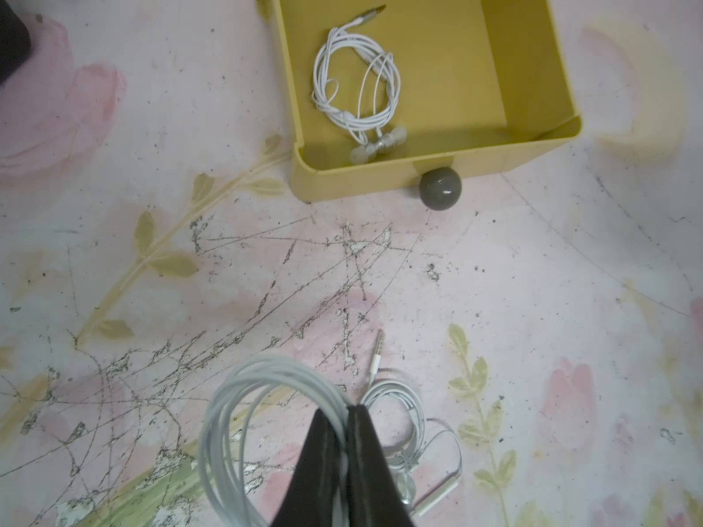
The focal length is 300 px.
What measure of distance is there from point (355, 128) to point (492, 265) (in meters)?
0.151

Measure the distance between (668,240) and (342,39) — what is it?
35.0 centimetres

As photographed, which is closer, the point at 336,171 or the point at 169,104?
the point at 336,171

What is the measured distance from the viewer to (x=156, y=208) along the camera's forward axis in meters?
0.191

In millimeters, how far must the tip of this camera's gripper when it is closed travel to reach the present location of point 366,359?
120

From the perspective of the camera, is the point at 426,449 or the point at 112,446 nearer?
the point at 112,446

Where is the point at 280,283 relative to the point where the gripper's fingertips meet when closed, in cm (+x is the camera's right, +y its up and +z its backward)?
(-4.6, 3.6, -10.9)

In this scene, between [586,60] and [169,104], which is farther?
[586,60]

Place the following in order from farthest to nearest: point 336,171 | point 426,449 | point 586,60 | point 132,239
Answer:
point 586,60 > point 426,449 > point 132,239 > point 336,171

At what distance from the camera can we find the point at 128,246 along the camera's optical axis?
185 millimetres

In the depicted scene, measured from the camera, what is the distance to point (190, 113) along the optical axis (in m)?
0.202

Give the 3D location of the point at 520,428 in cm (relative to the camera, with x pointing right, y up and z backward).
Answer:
(13.1, -12.0, -23.8)

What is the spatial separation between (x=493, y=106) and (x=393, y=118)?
0.312ft

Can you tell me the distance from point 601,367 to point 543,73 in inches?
9.05

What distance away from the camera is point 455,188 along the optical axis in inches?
7.97

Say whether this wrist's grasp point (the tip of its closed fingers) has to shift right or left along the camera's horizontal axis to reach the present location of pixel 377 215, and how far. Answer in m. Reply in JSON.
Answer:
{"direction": "right", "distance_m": 0.023}

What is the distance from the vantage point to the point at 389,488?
0.212 ft

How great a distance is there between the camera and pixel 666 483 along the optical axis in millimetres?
265

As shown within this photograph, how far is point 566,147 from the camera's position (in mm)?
280

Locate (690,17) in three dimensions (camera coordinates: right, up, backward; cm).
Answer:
(38.0, 25.9, -34.2)

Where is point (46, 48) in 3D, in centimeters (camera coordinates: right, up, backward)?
(-20.2, 13.3, -18.3)

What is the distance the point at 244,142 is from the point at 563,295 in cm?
28.5

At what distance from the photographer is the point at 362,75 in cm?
23.2

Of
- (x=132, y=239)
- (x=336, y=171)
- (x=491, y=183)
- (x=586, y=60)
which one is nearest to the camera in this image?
(x=336, y=171)

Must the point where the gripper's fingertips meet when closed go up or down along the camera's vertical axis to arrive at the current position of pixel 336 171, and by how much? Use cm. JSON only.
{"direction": "up", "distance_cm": 9.6}

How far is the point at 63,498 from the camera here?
0.164 metres

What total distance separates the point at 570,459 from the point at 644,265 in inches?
7.04
